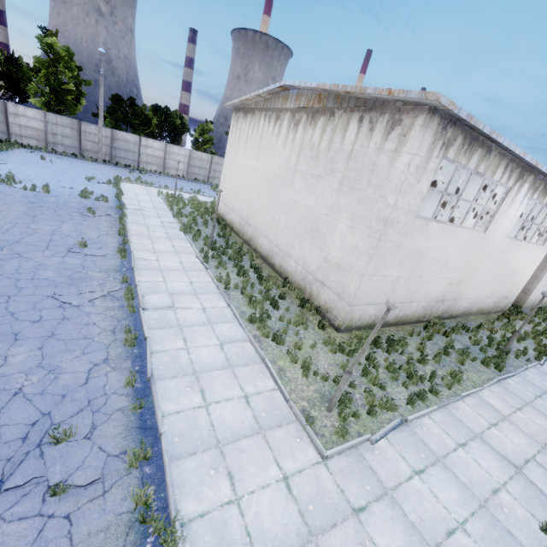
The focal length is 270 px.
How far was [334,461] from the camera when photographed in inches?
233

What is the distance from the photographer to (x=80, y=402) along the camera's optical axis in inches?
219

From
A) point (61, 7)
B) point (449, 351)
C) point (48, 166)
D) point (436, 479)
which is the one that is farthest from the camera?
point (61, 7)

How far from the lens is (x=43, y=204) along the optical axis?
1494cm

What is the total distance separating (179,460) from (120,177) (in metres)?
26.3

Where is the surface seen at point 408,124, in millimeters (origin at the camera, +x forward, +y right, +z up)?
(8430, 4175, 4597)

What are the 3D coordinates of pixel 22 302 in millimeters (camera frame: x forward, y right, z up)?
(7812, -7166, -818)

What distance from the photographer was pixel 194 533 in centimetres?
425

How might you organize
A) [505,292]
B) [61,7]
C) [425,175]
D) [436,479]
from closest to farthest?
[436,479] → [425,175] → [505,292] → [61,7]

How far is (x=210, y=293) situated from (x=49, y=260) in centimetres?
599

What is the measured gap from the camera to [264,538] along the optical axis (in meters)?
4.42

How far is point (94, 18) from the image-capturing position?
251 feet

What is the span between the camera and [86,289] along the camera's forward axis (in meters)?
9.11

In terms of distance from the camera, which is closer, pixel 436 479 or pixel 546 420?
pixel 436 479

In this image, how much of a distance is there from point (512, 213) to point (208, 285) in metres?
14.5

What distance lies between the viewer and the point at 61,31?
7625cm

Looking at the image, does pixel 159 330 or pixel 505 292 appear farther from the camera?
pixel 505 292

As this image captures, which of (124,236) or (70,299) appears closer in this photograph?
(70,299)

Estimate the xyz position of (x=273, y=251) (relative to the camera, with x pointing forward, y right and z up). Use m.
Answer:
(14.98, 0.02, 1.19)

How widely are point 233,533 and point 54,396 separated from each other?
4379 millimetres

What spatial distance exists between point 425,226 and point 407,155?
2985 millimetres

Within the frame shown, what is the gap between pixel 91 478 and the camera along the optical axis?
14.6ft

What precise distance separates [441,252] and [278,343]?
8.05m
